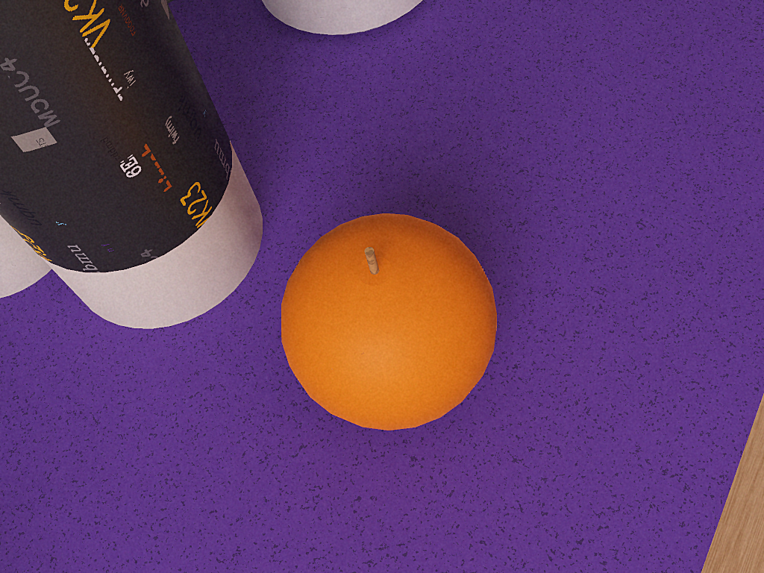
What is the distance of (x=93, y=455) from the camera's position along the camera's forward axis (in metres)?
0.27

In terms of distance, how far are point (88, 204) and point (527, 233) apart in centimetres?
14.8

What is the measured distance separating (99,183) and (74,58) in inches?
1.59

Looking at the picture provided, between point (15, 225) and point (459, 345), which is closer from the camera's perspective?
point (459, 345)

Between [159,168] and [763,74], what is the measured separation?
0.23m

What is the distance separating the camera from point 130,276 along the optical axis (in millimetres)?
258

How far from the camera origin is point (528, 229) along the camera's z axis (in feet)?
0.95

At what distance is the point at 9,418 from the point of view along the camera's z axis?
0.914 ft

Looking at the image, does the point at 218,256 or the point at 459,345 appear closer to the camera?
the point at 459,345

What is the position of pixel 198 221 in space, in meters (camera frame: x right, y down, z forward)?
(-0.059, -0.021, 0.256)

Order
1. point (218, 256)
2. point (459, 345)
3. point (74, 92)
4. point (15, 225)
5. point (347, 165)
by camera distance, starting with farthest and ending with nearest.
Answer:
1. point (347, 165)
2. point (218, 256)
3. point (15, 225)
4. point (459, 345)
5. point (74, 92)

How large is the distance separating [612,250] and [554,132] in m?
0.06

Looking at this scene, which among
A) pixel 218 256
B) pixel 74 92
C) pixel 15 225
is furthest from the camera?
pixel 218 256

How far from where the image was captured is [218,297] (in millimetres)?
288

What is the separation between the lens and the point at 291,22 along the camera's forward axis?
34.9 centimetres

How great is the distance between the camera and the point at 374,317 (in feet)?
0.70

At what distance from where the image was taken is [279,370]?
0.27m

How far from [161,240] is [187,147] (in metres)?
0.03

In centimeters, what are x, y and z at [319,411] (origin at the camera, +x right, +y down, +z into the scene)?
(-2.1, 4.1, 26.5)

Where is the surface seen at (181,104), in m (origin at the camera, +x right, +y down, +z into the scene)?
(-0.057, -0.052, 0.229)

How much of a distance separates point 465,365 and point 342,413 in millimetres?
39

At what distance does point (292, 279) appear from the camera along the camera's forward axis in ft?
0.76
